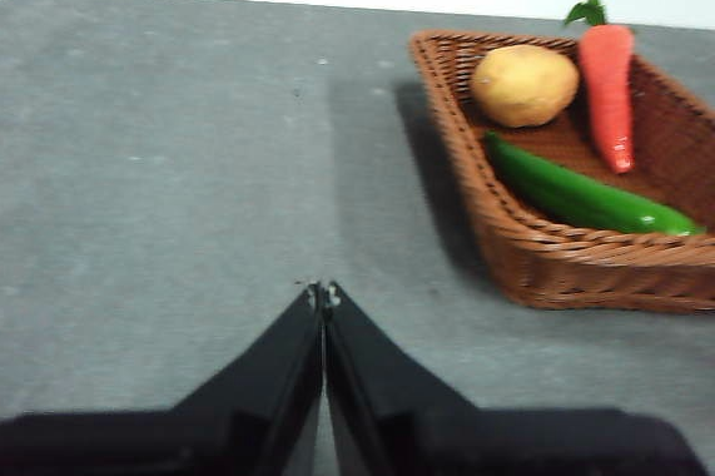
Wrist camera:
**Question:** If the potato were dragged vertically to the bottom of the photo, would the bottom-left quarter contain it? Format: JSON
**Answer:** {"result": "no"}

**Question:** Would rotating the camera to the left push the pepper located at (584, 194) further from the centre of view? Format: JSON
**Answer:** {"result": "yes"}

